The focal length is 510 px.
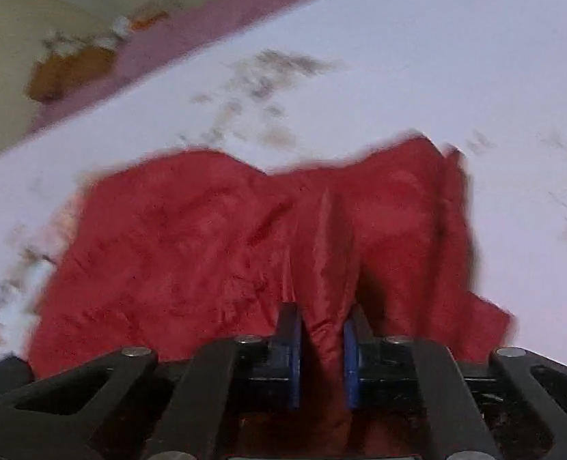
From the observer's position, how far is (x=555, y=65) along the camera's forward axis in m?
0.284

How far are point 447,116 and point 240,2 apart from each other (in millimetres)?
1564

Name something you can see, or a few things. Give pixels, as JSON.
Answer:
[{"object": "garment", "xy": [212, 241]}]

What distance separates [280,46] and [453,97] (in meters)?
0.245

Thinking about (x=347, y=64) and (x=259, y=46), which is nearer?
(x=347, y=64)

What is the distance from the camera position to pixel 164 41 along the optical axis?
6.128 ft

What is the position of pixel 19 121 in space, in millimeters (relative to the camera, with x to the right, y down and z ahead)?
(-1028, -402, 1764)

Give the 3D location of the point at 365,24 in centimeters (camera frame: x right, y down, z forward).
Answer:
(7.6, -19.3, 45.1)

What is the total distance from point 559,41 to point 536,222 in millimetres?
165

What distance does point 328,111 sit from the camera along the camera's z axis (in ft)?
1.223

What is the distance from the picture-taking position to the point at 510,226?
8.77 inches

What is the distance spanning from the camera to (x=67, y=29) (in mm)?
2118

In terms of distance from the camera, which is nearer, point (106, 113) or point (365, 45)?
point (365, 45)

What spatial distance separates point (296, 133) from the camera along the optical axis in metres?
0.373

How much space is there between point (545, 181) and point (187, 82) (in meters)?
0.429

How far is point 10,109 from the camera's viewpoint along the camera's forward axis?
173.8 cm

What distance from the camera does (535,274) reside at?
0.657 feet
